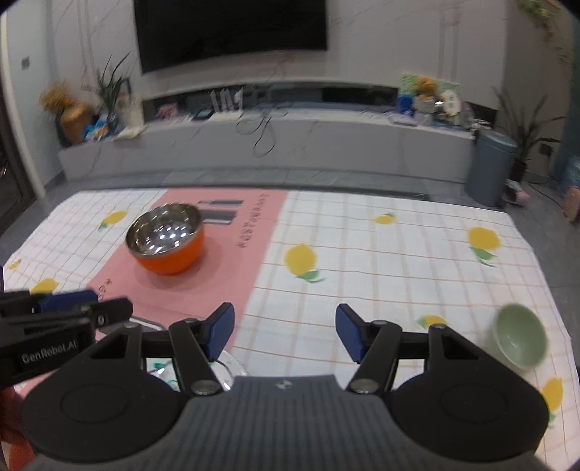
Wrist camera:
**Question:** Roughly how far is the surface at (105, 349) from the surface at (191, 98) in the actual scene?
1. 383 cm
2. 766 cm
3. 192 cm
**Answer:** 3

**Question:** Range to the surface at (218, 66)?
1. 141 cm
2. 84 cm
**Answer:** 1

**Question:** Compare the depth of the surface at (450, 152) and the surface at (191, 98). Which is farther?
1. the surface at (450, 152)
2. the surface at (191, 98)
**Answer:** 2

**Question:** Would the surface at (83, 152) be more than 400 cm from the camera in this shot?
1. No
2. Yes
**Answer:** 1

**Question:** So how far away from us is the surface at (105, 349) in this picture?
1. 13 cm
2. 7 cm
3. 26 cm
**Answer:** 2

